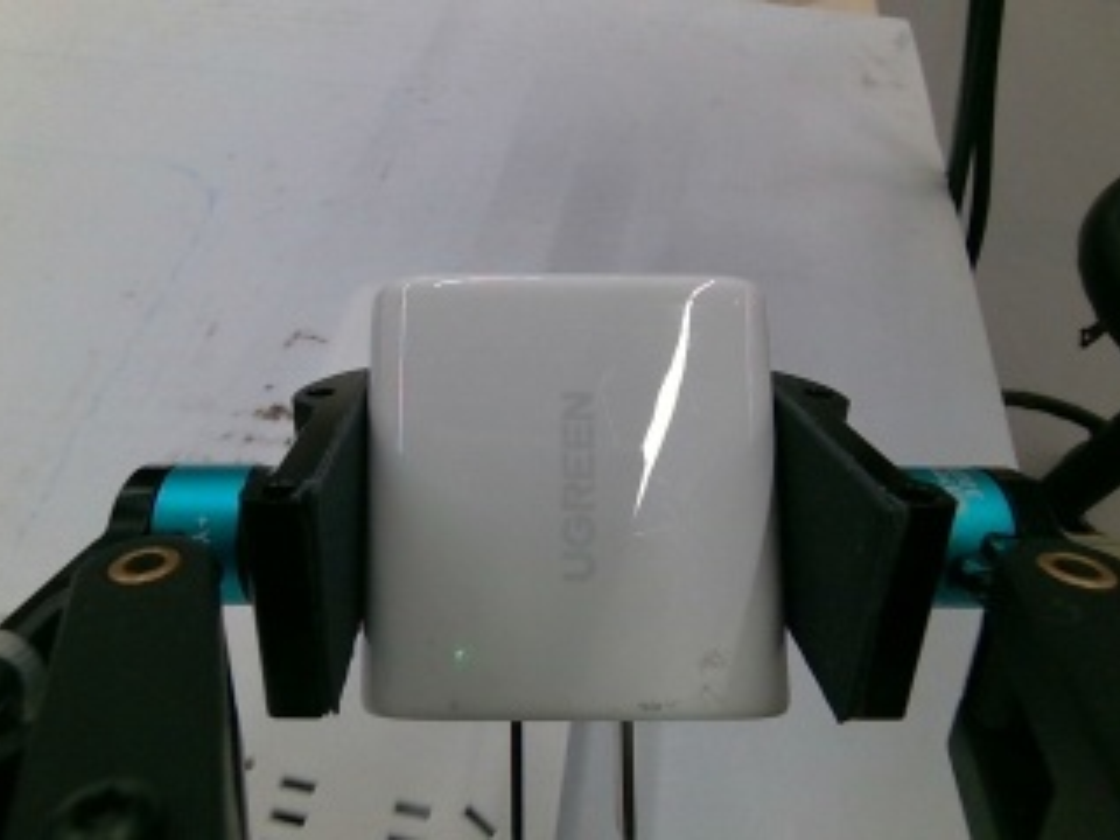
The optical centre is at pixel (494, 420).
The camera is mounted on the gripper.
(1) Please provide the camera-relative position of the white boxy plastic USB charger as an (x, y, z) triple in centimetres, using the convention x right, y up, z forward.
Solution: (1.0, -1.9, 8.6)
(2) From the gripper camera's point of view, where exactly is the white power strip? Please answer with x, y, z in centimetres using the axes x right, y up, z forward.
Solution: (-2.8, -7.7, 16.2)
